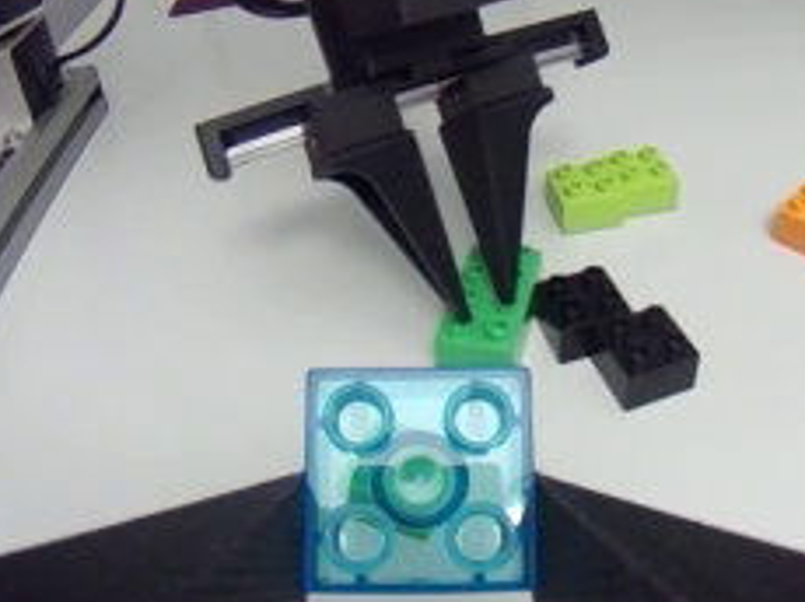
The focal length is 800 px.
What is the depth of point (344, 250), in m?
0.391
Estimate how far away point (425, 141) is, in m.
0.466
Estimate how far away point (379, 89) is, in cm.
27.2
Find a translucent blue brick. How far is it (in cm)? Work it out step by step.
Location: (414, 463)
Endpoints: (420, 369), (420, 593)
Span in pixels = 593 - 369 = 224 px
Actual span ≈ 3.1 cm
Depth = focal length × actual span / span in pixels = 800 × 3.1 / 224 = 11.1 cm
